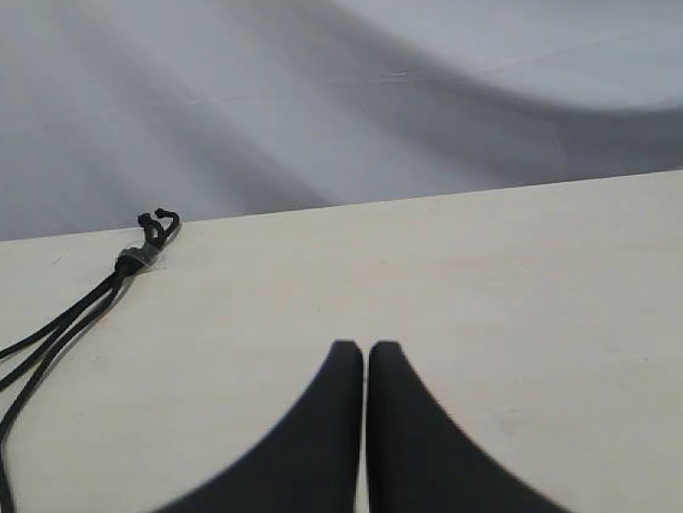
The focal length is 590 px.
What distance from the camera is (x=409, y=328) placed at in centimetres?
47.8

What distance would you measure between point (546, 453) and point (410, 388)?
0.291 metres

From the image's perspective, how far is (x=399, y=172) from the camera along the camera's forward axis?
3.288 feet

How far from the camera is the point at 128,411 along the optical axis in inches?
17.53

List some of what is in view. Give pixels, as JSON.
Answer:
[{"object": "cord", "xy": [135, 260]}]

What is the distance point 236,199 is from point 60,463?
683mm

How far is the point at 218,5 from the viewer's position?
85.6 centimetres

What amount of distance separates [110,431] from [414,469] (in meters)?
0.406

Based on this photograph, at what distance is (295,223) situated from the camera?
693 millimetres

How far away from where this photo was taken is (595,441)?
0.354 meters

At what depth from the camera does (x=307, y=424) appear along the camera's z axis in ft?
0.280

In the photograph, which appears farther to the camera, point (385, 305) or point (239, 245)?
point (239, 245)

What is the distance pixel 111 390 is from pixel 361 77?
2.030 feet

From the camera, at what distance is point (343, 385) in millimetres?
98

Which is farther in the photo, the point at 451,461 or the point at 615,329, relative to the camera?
the point at 615,329

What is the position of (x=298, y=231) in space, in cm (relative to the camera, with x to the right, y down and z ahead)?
(-4.8, -2.8, 67.2)

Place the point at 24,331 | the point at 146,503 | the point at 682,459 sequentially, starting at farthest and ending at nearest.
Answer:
the point at 24,331 > the point at 146,503 > the point at 682,459

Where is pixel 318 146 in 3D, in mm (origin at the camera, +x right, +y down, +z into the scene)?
(-39, -183, 981)
